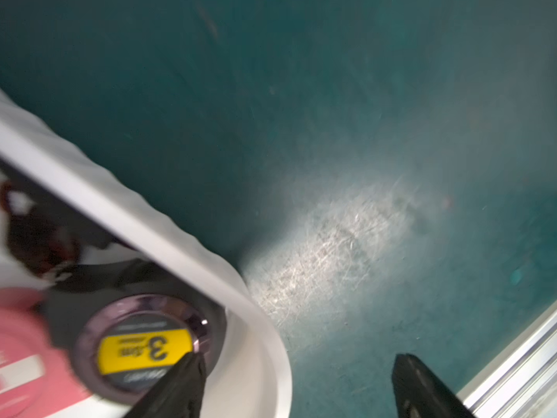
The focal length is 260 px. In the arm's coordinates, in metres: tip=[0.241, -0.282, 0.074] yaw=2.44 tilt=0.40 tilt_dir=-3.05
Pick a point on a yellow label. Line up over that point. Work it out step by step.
Yellow label: at (157, 348)
Where the gripper would land: (270, 290)
Gap right in the picture ~ -0.052 m
Gap up in the picture ~ 0.000 m
Picture right, in the arm's axes = (cos(yaw), sin(yaw)) = (cos(2.44), sin(2.44)) = (-0.764, 0.645)
Picture up, in the arm's axes = (-sin(yaw), cos(yaw)) = (-0.645, -0.764)
Move = gap right * picture right + gap up * picture up = -0.052 * (-0.764, 0.645) + 0.000 * (-0.645, -0.764) = (0.040, -0.034) m
Goal = tip + move = (0.241, -0.282) + (0.040, -0.034) = (0.281, -0.316) m
Length of the move = sqrt(0.040**2 + (-0.034)**2) = 0.052 m
Lined up to begin with (within 0.02 m)? 0.052 >= 0.02, so no
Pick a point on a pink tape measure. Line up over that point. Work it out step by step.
Pink tape measure: at (4, 380)
Where the gripper would land: (270, 290)
Gap right in the picture ~ -0.115 m
Gap up in the picture ~ -0.012 m
Picture right, in the arm's axes = (cos(yaw), sin(yaw)) = (cos(2.44), sin(2.44)) = (-0.764, 0.645)
Picture up, in the arm's axes = (-sin(yaw), cos(yaw)) = (-0.645, -0.764)
Move = gap right * picture right + gap up * picture up = -0.115 * (-0.764, 0.645) + (-0.012) * (-0.645, -0.764) = (0.096, -0.065) m
Goal = tip + move = (0.241, -0.282) + (0.096, -0.065) = (0.337, -0.347) m
Length of the move = sqrt(0.096**2 + (-0.065)**2) = 0.116 m
Lined up to begin with (within 0.02 m)? 0.116 >= 0.02, so no
